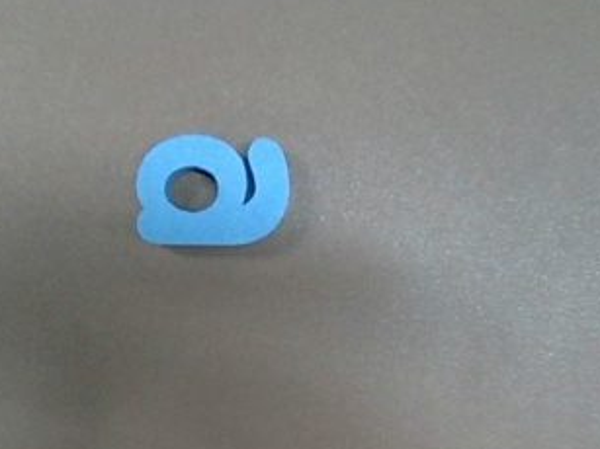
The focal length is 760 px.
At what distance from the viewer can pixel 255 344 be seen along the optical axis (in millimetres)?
171

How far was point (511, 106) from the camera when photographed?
17.3cm

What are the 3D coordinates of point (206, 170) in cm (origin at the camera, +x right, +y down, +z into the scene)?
(-2.0, -1.1, 16.7)

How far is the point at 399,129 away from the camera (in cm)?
17.3

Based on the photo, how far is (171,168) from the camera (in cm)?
16.7

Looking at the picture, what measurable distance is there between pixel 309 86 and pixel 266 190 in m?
0.03

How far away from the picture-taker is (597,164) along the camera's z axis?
0.17 metres

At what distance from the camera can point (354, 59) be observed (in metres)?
0.17

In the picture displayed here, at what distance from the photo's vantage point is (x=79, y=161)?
0.17 metres

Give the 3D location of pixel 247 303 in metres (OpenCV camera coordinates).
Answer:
(-0.012, 0.018, 0.172)

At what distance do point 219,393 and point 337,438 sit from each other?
0.03 metres

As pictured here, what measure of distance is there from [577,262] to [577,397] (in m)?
0.03

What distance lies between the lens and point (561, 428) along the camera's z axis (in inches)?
6.63

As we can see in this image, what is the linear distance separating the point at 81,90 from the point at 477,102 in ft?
0.29

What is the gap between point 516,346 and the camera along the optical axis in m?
0.17

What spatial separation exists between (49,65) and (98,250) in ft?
0.14

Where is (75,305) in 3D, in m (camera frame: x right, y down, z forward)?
(-0.052, 0.019, 0.173)

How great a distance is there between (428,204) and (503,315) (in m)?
0.03
